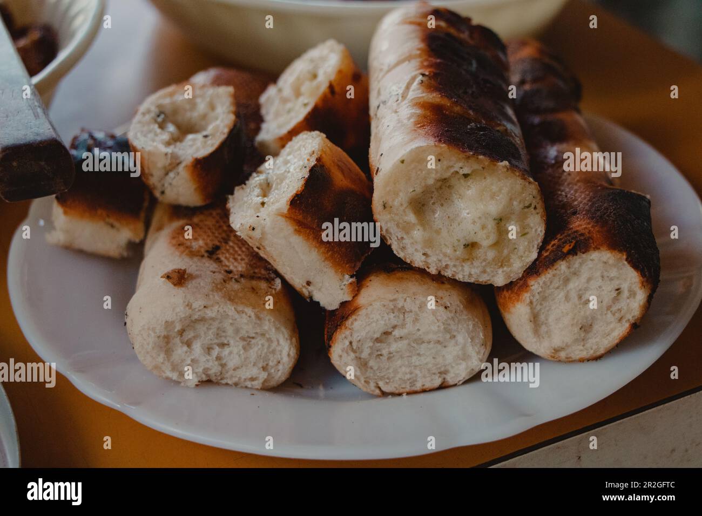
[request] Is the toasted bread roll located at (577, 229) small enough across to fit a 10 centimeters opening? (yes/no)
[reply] Yes
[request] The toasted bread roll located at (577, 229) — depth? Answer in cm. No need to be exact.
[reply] 32 centimeters, roughly.
